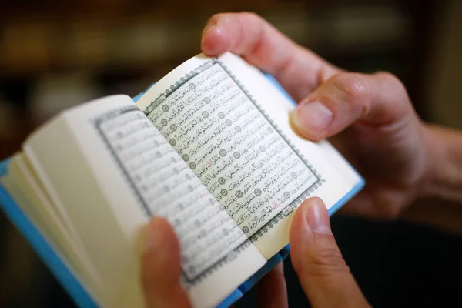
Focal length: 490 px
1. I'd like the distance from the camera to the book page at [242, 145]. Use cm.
around 22.5 centimetres
